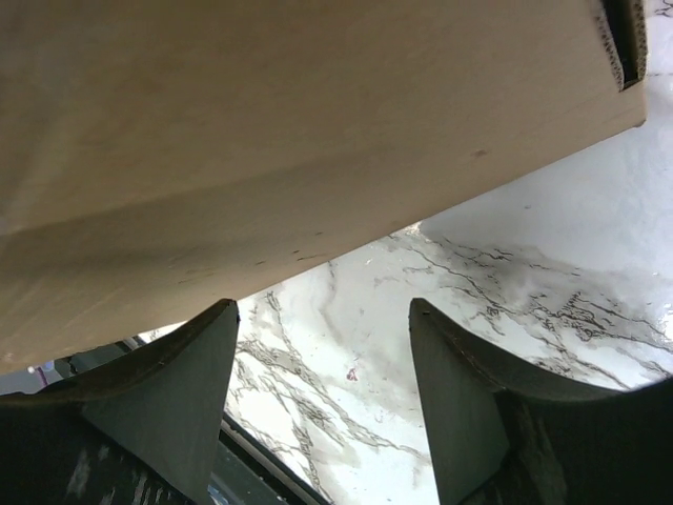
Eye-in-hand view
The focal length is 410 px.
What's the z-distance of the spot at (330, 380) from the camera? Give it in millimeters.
255 millimeters.
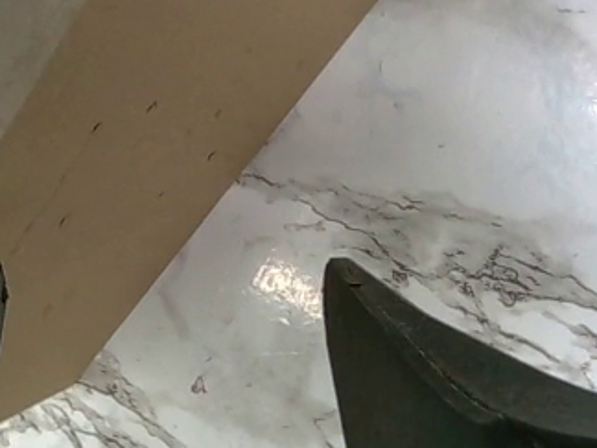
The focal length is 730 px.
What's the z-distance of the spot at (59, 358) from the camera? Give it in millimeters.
271 millimeters.
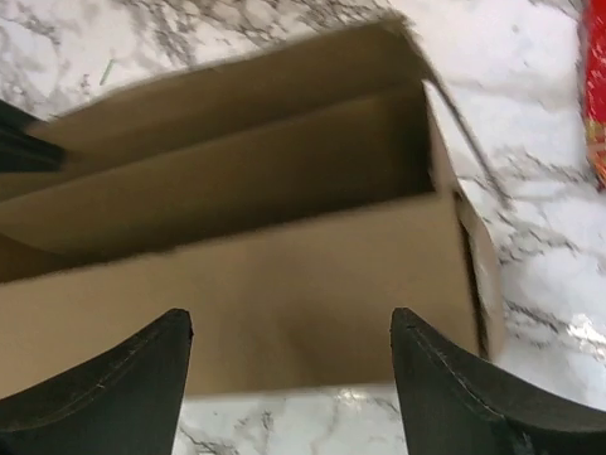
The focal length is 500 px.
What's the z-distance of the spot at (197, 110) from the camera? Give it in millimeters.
169 millimeters.
